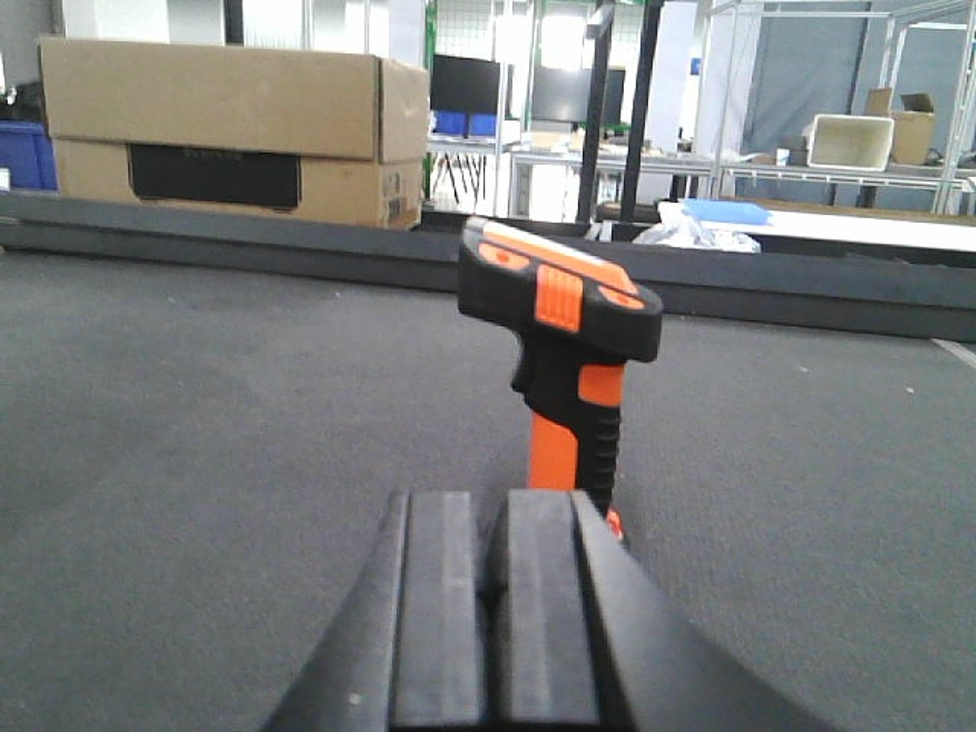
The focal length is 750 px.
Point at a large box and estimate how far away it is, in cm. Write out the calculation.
Pixel: (313, 136)
Edges: (48, 115), (425, 144)
Span in the image = √((425 - 48)² + (144 - 115)²) = 378 px
True span ≈ 53.9 cm
Distance from the camera = focal length × true span / span in the image = 750 × 53.9 / 378 = 106.9 cm
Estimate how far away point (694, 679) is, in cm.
7.3
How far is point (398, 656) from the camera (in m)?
0.08
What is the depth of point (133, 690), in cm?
31.8
